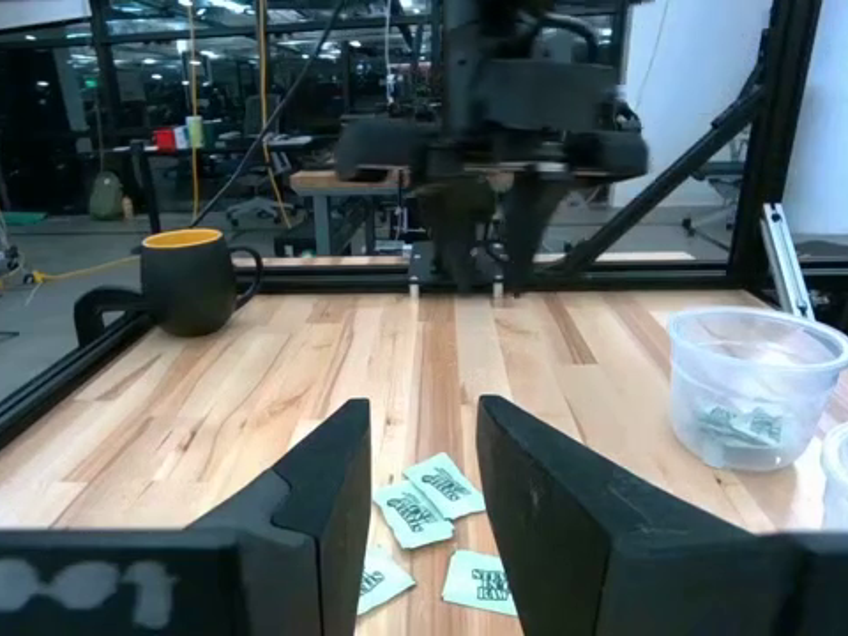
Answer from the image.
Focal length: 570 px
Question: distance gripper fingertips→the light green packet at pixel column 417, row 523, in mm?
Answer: Approx. 257 mm.

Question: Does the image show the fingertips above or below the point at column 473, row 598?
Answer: Above.

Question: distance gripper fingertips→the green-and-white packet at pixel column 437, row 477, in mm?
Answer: Approx. 291 mm.

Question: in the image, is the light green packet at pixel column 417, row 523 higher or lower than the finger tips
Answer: Lower.

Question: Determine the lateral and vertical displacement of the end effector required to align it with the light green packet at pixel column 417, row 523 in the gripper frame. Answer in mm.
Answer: Right by 14 mm / down by 176 mm.

